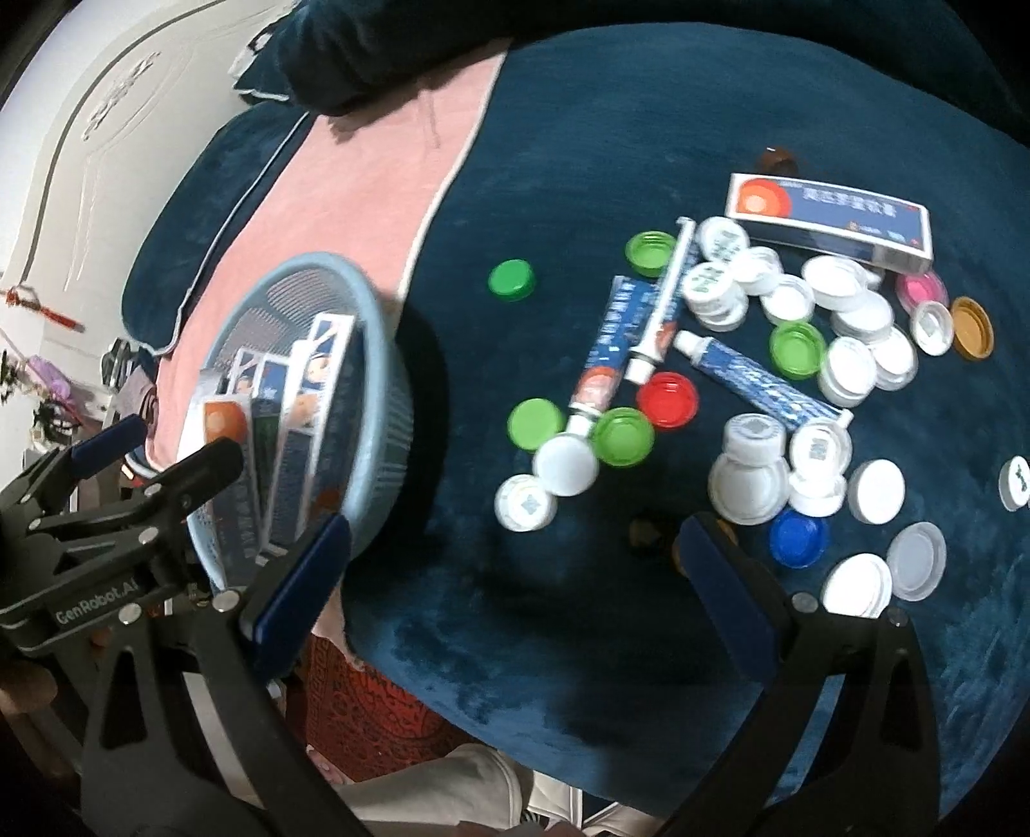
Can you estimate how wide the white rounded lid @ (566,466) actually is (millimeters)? Something like 30mm.
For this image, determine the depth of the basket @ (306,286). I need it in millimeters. The depth is 267mm.
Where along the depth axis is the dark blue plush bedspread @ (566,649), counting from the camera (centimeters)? Close to 18.1cm.
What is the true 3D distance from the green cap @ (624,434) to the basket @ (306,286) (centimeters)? Approximately 25.3cm.
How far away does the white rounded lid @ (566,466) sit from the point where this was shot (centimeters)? It's roughly 19.4cm from the lens.
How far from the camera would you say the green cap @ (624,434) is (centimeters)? I'd estimate 19.4cm.
